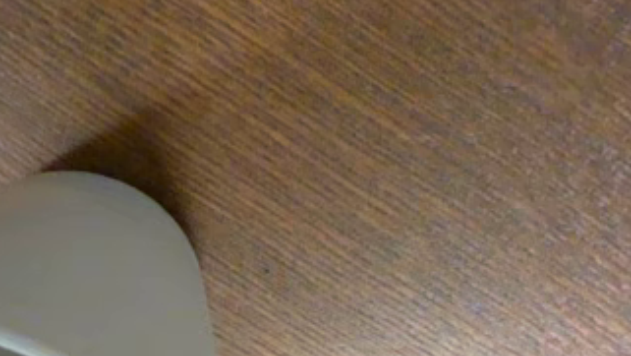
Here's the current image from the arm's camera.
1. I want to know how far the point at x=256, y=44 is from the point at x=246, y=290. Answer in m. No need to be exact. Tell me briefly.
Straight line: 0.06m.
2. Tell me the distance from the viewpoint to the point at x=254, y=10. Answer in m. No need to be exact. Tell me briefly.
Approximately 0.13m.
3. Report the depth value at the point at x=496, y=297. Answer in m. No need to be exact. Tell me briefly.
About 0.15m.
